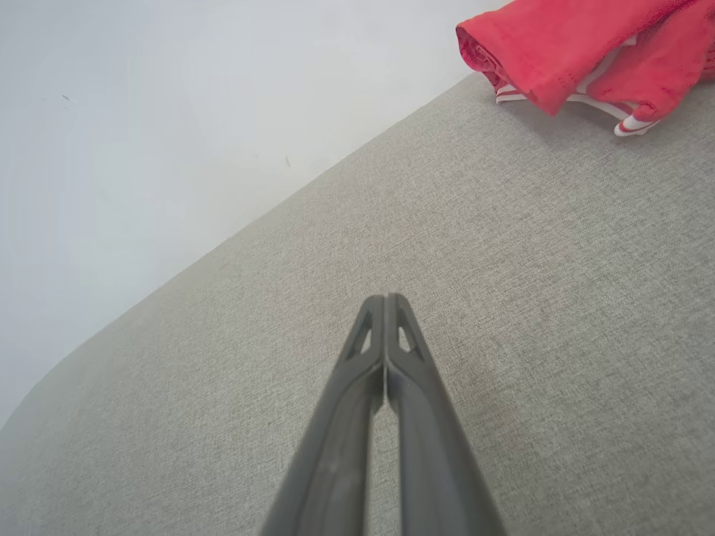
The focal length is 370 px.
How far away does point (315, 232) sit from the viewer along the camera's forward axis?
310 mm

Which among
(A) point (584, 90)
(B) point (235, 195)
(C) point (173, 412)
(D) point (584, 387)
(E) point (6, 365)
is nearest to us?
(D) point (584, 387)

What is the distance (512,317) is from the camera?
15.4cm

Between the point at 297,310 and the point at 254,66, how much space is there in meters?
0.430

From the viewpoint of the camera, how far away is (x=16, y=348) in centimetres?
75.8

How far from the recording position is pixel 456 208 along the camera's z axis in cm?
22.2

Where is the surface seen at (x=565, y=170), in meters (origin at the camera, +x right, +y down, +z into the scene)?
(0.112, -0.053, 0.192)

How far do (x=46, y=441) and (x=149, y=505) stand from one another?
198 millimetres

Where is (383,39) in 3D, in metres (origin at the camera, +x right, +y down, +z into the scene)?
(0.036, -0.313, 0.526)

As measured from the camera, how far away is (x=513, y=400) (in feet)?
0.432

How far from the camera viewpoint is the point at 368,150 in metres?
0.396

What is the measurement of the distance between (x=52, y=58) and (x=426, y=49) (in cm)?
48.8

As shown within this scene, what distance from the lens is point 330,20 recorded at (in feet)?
1.680

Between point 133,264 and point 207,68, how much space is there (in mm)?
353

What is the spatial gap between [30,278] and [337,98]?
23.95 inches

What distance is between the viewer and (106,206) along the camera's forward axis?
0.625 meters

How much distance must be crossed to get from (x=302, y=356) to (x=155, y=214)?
0.533m

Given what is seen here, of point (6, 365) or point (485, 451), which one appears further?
point (6, 365)

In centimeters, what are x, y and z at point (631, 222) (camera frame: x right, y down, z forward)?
(12.0, -2.1, 15.1)

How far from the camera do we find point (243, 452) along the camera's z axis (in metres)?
0.190

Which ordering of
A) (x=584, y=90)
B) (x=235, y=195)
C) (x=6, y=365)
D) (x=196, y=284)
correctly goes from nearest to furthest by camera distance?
(x=584, y=90), (x=196, y=284), (x=235, y=195), (x=6, y=365)

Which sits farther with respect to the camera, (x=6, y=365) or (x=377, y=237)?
(x=6, y=365)

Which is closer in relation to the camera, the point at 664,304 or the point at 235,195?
the point at 664,304
